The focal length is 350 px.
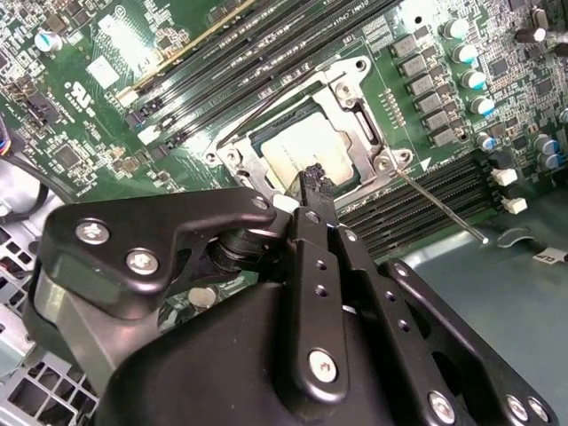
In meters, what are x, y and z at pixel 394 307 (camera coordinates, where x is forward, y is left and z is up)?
(0.093, -0.030, -0.026)

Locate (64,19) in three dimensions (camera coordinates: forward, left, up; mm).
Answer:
(170, 107, 93)

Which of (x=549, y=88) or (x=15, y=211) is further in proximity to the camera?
(x=15, y=211)

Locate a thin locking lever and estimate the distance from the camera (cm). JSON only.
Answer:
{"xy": [439, 204], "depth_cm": 15.8}

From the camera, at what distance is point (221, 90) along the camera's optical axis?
182 mm

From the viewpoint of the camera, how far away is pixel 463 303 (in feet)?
0.606

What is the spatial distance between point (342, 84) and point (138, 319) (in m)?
0.147

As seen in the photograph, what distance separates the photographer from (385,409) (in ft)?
0.230

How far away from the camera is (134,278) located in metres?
0.067

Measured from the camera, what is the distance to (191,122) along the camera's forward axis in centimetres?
19.0

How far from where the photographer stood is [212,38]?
17.1 centimetres

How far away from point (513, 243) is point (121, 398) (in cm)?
20.7

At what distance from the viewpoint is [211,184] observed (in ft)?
0.690

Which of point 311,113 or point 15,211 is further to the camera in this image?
point 15,211

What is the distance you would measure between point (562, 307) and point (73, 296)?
0.190 metres

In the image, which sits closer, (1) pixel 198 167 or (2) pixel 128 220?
(2) pixel 128 220

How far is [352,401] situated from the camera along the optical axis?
6.8 cm

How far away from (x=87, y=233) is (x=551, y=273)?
19.9 centimetres
